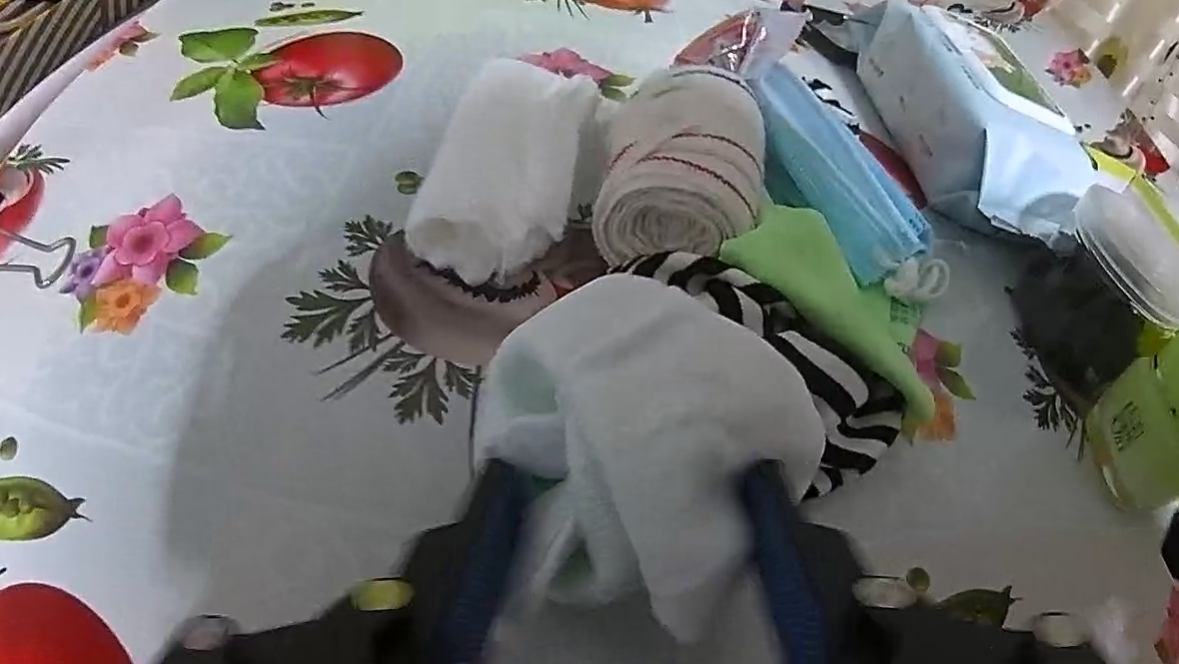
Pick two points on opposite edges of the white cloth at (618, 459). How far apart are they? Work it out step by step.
Physical span ≈ 5.7 cm
Endpoints: (488, 367), (747, 550)
Apparent span = √((747 - 488)² + (550 - 367)²) = 317 px
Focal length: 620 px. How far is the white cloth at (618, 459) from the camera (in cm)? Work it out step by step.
Distance from the camera = focal length × physical span / apparent span = 620 × 5.7 / 317 = 11.1 cm
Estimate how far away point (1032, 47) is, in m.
0.500
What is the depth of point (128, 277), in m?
0.140
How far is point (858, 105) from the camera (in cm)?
30.7
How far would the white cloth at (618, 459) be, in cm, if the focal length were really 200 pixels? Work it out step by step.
Distance from the camera = focal length × physical span / apparent span = 200 × 5.7 / 317 = 3.6 cm
